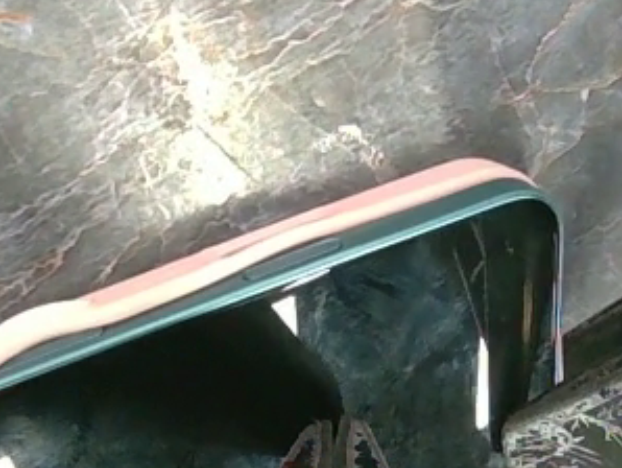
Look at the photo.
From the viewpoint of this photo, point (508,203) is 6in away.
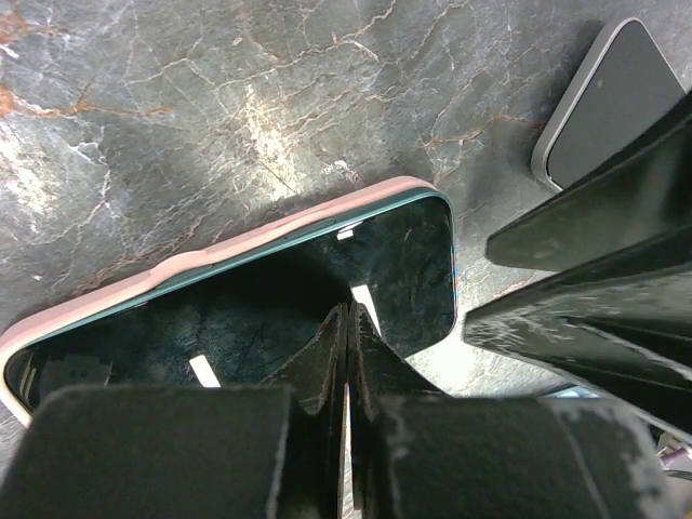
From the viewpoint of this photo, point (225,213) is 5in away.
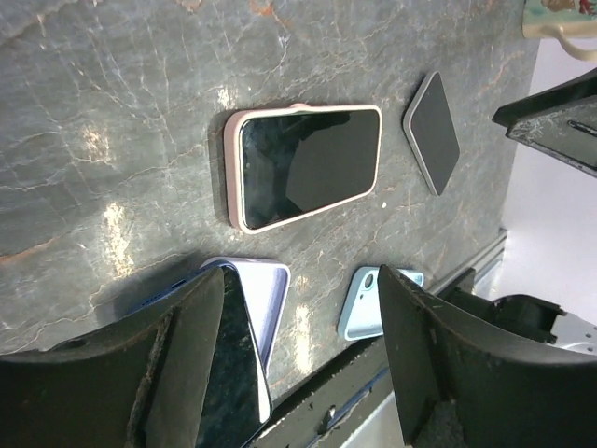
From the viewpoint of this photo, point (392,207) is 15in away.
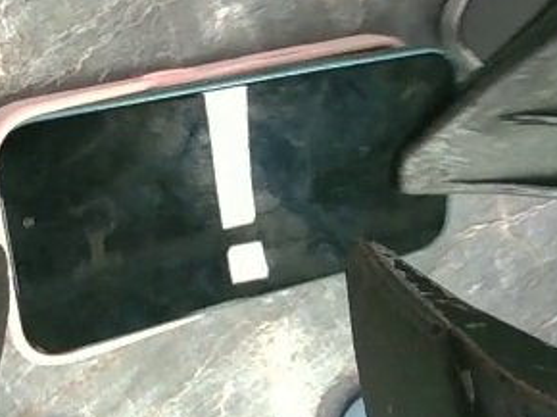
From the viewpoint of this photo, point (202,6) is 9in away.
